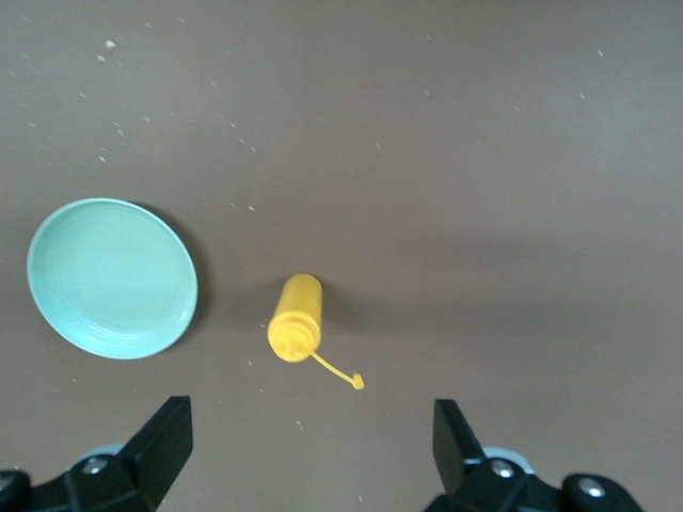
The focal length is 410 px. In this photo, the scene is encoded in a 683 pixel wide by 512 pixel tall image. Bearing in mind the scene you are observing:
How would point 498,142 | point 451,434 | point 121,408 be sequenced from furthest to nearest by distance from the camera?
point 121,408
point 498,142
point 451,434

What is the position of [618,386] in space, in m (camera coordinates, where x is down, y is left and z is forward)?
(0.171, -0.365, 0.544)

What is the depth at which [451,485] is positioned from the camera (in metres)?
0.122

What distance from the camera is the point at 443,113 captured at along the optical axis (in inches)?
18.12

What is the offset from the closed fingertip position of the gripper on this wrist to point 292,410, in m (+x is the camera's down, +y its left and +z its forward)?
(0.145, 0.058, 0.392)

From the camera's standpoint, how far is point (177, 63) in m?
0.448

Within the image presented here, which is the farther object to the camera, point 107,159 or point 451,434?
point 107,159

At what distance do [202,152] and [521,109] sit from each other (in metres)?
0.364

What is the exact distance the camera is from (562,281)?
50.7 cm

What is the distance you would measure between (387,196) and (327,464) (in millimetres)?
381

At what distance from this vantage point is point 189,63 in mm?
448

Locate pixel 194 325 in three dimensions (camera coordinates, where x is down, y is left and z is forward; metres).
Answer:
(0.086, 0.190, 0.525)

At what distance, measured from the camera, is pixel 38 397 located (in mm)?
552

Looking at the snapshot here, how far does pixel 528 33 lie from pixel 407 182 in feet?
0.668

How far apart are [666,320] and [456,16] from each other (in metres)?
0.454

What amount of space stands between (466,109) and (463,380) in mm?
338

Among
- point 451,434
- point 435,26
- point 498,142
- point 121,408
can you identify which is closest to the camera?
point 451,434

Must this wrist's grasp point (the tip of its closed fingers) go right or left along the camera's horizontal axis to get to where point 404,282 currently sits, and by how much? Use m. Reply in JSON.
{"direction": "right", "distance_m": 0.085}

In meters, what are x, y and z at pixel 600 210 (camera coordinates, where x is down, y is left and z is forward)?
(-0.056, -0.304, 0.486)

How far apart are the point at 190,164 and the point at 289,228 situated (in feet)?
0.444

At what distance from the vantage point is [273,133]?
18.35 inches

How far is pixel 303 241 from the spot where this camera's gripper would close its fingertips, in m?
0.343

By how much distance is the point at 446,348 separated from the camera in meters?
0.529

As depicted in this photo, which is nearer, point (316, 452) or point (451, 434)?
point (451, 434)

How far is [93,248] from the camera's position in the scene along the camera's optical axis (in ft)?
1.621

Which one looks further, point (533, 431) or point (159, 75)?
point (533, 431)

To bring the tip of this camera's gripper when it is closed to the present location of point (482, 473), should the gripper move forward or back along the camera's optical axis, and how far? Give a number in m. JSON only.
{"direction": "back", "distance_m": 0.061}
